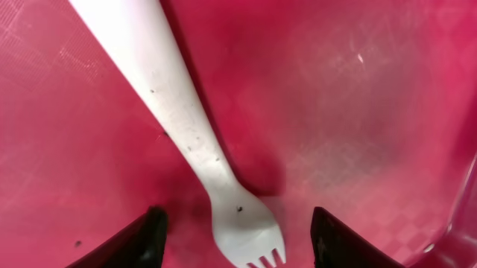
From the wrist camera view, is the red serving tray near <358, 112> on the gripper's left side?
Answer:
No
Looking down the gripper's axis, how far ahead of the tips is the red serving tray near <358, 112>?
Answer:
25 mm
